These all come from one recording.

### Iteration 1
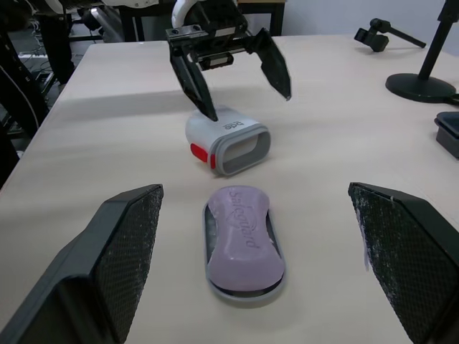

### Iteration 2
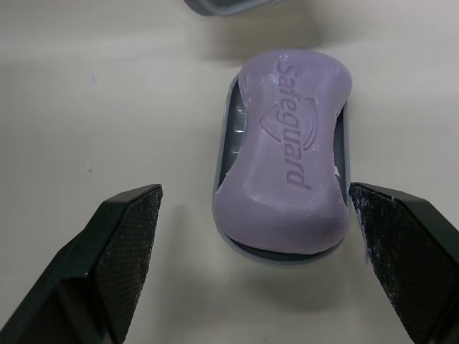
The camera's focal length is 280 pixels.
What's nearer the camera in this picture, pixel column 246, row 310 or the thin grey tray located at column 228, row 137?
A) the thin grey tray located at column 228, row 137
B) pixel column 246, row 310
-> B
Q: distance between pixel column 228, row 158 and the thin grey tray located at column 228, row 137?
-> 1.1 cm
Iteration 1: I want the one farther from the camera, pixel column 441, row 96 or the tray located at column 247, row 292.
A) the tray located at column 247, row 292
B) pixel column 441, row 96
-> B
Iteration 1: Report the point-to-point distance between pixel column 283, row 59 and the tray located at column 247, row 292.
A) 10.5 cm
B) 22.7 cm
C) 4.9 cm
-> B
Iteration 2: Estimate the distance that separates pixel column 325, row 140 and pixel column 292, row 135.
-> 1.3 cm
